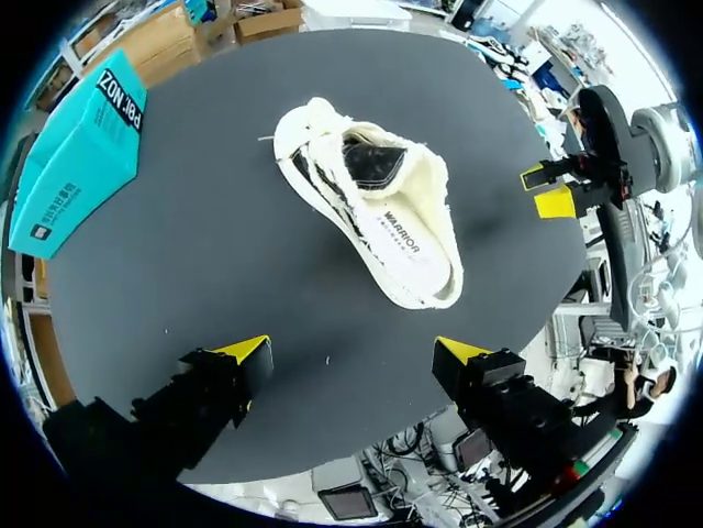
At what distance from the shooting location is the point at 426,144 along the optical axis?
287 millimetres

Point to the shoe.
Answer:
(374,215)

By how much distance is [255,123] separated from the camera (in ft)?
0.816

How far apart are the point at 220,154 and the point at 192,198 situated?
6.5 centimetres

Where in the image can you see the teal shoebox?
(82, 154)

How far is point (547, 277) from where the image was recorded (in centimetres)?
30.0

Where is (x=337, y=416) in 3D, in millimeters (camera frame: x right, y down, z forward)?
(-18, 176, 216)

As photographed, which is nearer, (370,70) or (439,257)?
(439,257)

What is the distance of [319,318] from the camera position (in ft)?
0.753

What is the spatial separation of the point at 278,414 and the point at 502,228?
15.04 inches

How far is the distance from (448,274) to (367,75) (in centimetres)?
33.4

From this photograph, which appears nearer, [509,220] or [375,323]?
[375,323]

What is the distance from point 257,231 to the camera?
0.231 m

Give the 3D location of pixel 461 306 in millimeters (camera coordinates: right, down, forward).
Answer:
(133, 59, 260)

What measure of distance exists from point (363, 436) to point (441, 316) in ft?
0.568

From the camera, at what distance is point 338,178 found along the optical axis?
0.513 feet

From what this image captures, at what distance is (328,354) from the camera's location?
0.226 metres

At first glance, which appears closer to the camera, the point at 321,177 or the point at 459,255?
the point at 321,177

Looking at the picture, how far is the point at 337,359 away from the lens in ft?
0.743
